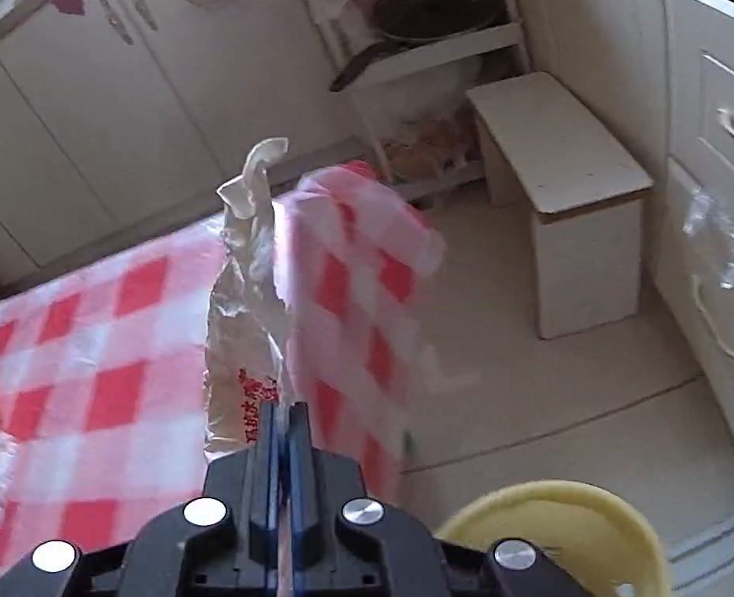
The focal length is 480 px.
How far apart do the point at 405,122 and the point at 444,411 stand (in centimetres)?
56.8

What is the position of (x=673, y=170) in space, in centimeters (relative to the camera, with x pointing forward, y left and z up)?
(48.7, -38.1, 15.1)

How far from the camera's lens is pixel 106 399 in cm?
32.1

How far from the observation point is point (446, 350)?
77.6cm

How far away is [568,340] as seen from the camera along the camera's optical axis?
0.72m

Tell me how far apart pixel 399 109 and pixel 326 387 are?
71.1 centimetres

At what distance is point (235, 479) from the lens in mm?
90

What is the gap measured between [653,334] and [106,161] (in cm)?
128.8

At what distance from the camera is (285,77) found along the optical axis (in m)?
1.02

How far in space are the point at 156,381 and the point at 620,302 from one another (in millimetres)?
663

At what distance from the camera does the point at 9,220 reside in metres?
1.16

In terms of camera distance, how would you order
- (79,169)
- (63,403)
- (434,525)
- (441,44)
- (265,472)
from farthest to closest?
(79,169) → (441,44) → (434,525) → (63,403) → (265,472)

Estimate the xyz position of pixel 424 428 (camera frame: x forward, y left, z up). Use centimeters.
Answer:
(69.7, -8.9, -19.1)

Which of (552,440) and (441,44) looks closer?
(552,440)

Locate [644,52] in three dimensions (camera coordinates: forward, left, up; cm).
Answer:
(44.4, -34.0, 28.1)

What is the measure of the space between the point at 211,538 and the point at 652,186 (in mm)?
634

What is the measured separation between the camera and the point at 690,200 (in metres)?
0.46

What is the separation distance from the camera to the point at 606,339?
0.70 m

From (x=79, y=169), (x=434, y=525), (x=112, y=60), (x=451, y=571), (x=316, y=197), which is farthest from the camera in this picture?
(x=79, y=169)

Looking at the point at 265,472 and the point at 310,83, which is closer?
the point at 265,472

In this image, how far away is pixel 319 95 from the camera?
1.07 m

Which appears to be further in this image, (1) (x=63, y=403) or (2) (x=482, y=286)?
(2) (x=482, y=286)

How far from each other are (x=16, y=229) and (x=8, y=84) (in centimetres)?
49.7
